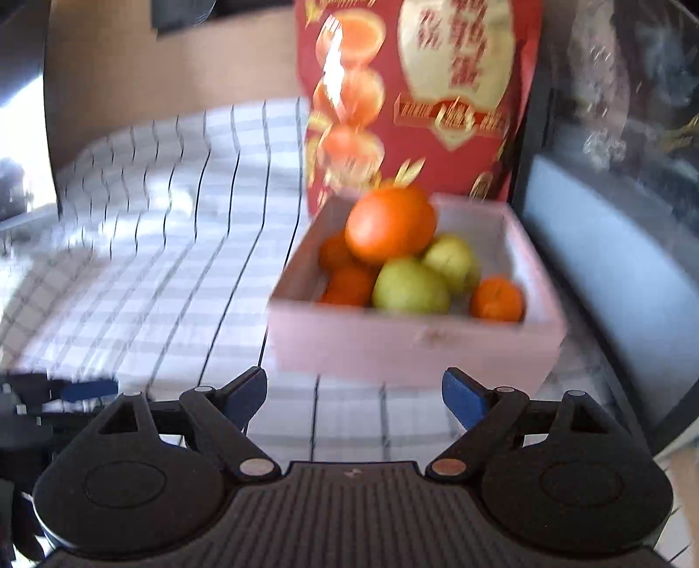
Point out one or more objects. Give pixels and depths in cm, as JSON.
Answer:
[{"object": "pink box", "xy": [411, 341], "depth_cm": 20.1}, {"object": "large orange", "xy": [391, 225], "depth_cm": 25.8}]

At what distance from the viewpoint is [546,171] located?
300mm

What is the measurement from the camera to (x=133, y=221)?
38.9 cm

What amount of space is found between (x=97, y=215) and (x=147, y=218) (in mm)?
131

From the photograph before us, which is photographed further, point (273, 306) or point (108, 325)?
point (108, 325)

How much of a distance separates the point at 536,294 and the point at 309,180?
308 mm

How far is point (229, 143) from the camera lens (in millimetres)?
422

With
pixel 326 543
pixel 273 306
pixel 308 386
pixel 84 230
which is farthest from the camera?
pixel 84 230

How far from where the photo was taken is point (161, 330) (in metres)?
0.278

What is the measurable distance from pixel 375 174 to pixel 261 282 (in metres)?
0.171

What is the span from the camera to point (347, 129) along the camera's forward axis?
32.8 centimetres

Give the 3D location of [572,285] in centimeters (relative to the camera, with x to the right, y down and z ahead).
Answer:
(21.4, -0.7, 26.4)

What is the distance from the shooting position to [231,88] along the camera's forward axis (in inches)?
14.65

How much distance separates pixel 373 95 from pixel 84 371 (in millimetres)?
405

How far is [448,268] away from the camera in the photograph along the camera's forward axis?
0.265 m

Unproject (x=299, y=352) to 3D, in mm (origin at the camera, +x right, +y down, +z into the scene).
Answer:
(-37, 42, 226)

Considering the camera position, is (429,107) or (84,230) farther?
(84,230)

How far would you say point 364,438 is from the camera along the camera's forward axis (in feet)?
0.663
